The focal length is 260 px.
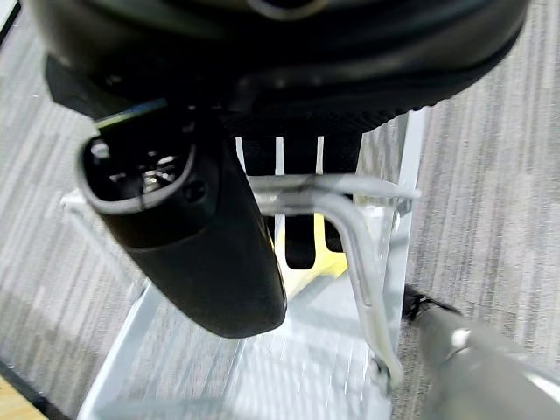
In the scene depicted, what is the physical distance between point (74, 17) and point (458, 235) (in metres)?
0.68

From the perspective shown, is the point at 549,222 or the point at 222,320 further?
the point at 549,222

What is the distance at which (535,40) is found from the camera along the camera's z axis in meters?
0.62

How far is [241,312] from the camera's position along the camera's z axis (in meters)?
0.08

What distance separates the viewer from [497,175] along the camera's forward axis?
0.58m

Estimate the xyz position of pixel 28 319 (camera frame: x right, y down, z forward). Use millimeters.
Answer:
(-891, 360, 935)

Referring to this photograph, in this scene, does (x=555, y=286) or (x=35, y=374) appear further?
(x=35, y=374)

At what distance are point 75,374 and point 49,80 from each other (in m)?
1.06

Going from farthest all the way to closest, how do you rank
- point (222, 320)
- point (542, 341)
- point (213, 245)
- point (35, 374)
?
1. point (35, 374)
2. point (542, 341)
3. point (222, 320)
4. point (213, 245)

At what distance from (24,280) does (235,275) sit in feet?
4.44

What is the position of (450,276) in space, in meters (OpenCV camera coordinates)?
(0.361, 0.122, 0.558)

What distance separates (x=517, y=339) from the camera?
496 mm

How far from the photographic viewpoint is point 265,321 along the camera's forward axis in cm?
9.1

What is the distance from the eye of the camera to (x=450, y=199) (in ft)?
1.95

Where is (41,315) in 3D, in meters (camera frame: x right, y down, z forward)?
(-0.827, 0.337, 0.919)

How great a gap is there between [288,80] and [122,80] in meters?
0.03

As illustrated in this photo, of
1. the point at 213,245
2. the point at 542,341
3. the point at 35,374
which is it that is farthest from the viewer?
the point at 35,374

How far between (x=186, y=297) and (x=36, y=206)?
1448mm

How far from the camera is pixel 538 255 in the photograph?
520mm

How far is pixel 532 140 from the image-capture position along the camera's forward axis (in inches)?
22.54

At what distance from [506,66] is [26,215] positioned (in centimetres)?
173.3

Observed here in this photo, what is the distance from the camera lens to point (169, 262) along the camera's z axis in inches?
2.54

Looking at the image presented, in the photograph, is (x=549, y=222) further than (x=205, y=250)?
Yes
